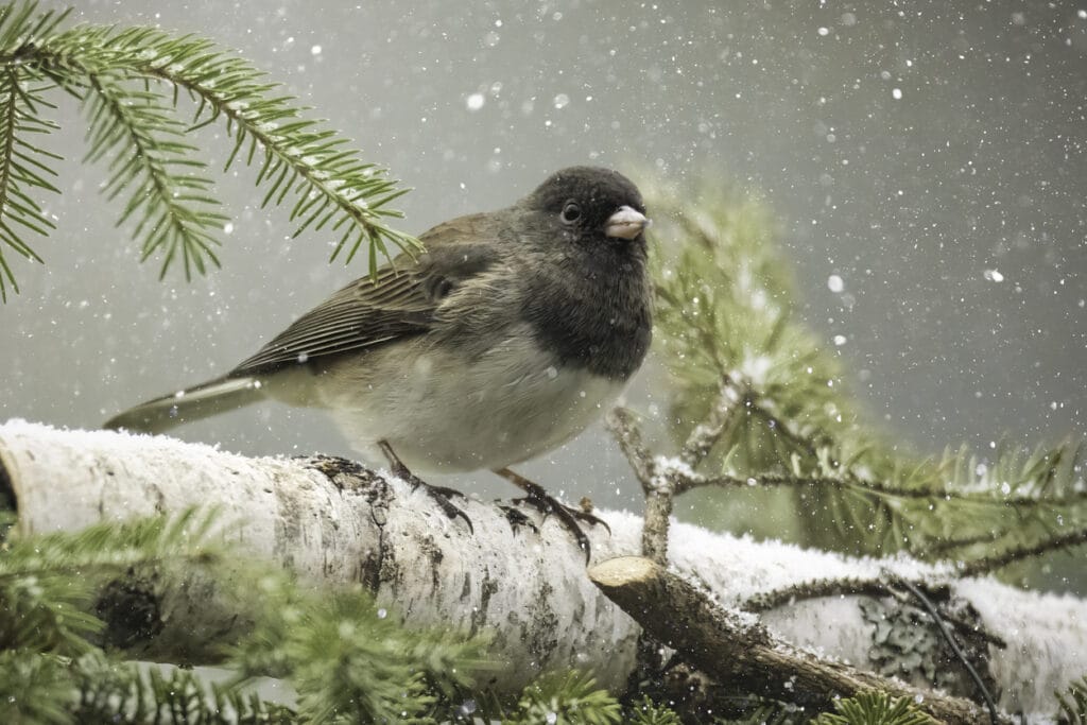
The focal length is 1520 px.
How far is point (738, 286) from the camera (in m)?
0.43
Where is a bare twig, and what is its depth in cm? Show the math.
Location: (856, 590)
Opposite edges: (744, 601), (1005, 642)
Size in pixels = sqrt((1005 - 744)^2 + (642 - 601)^2) = 264 px
True size: about 6.3 cm
Depth = focal length * true size / size in pixels = 1520 * 6.3 / 264 = 36.3 cm
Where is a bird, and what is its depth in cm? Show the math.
Location: (466, 341)
Opposite edges: (109, 427), (644, 275)
Size in pixels = sqrt((644 - 109)^2 + (427 - 275)^2) = 556 px
True size: about 14.4 cm
Depth = focal length * true size / size in pixels = 1520 * 14.4 / 556 = 39.4 cm
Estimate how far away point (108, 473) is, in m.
0.27
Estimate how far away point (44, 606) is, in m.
0.23
